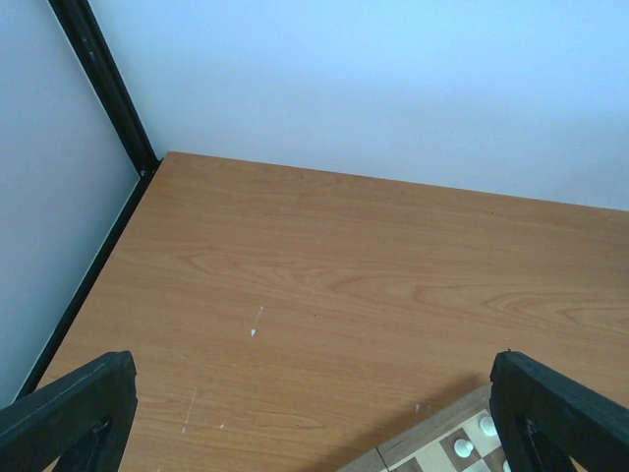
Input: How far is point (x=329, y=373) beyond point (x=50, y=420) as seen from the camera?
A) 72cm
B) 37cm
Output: B)
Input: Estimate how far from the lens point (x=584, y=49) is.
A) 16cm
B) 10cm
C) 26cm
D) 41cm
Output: D)
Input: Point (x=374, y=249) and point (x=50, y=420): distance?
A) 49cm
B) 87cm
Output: A)
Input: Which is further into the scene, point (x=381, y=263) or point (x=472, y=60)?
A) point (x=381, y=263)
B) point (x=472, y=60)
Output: A)
